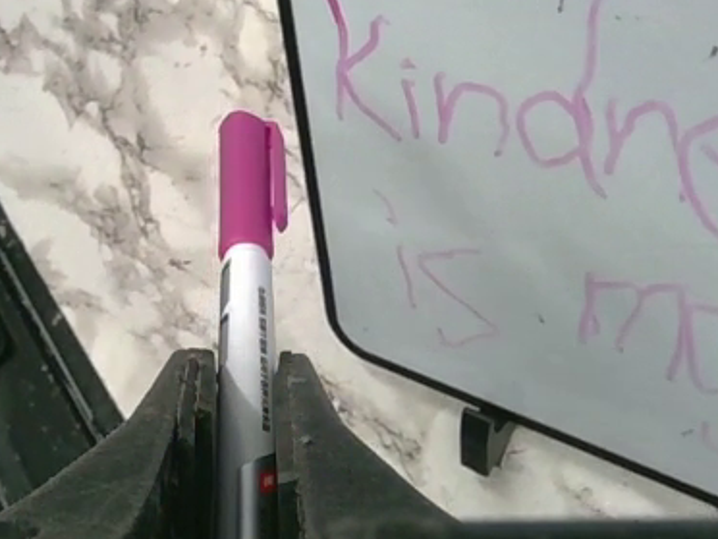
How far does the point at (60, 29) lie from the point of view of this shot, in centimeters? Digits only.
56.3
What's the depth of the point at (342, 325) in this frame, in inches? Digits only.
14.9
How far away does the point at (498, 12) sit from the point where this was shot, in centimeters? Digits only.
24.6
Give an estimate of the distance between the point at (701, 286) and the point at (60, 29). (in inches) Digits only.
18.3
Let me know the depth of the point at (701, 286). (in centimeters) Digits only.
26.2
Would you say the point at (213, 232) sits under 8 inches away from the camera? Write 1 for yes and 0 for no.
0
